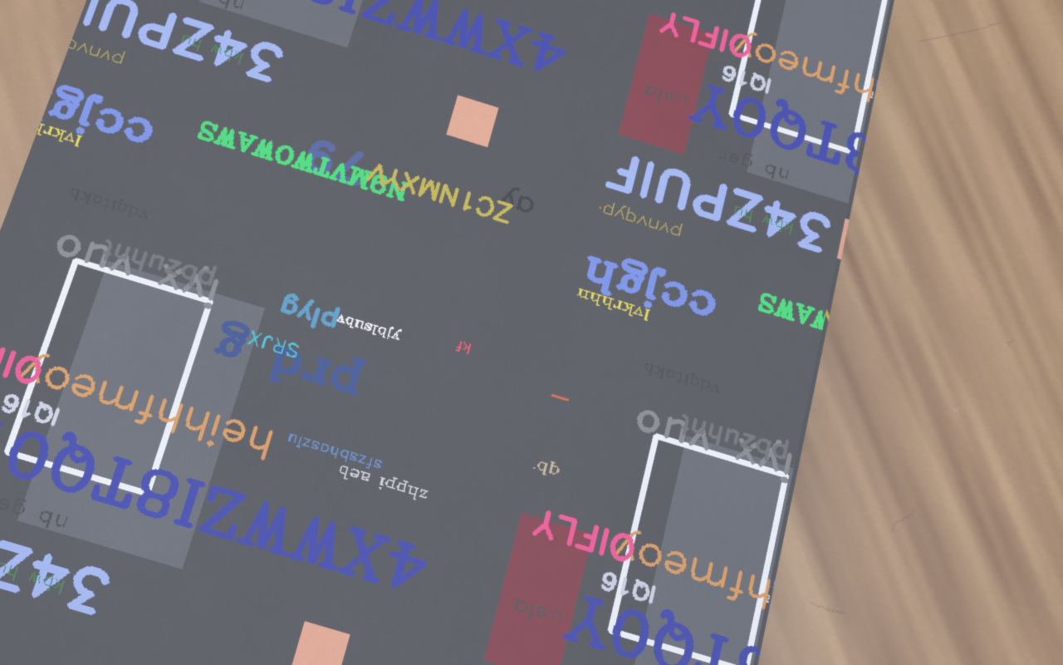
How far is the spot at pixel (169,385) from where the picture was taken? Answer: around 45.0 centimeters
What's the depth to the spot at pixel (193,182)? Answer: around 46.7 centimeters
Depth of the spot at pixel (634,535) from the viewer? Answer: around 45.6 centimeters
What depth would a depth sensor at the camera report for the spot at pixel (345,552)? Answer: around 44.4 centimeters
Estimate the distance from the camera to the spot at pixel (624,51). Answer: around 49.6 centimeters
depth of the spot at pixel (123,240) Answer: around 46.0 centimeters
